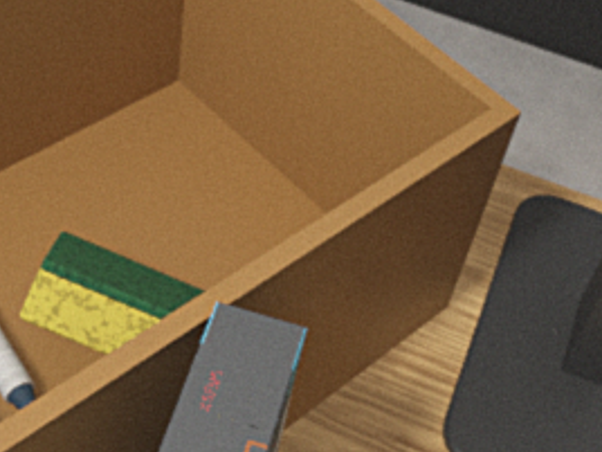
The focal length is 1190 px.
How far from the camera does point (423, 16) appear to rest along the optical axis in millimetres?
1893

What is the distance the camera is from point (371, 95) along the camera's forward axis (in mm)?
669

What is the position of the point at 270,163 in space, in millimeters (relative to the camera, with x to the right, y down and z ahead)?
(-20, -42, 784)

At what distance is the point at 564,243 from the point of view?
764mm

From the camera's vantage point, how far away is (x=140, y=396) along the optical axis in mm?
500

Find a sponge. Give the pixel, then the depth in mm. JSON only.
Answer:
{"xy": [99, 295], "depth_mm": 617}

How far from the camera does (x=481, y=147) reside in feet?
1.949

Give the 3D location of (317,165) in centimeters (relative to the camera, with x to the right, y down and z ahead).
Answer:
(1.1, -3.8, 74.4)

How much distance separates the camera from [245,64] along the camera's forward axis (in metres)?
0.750

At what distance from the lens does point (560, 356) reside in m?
0.706

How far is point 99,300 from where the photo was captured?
61.6 cm
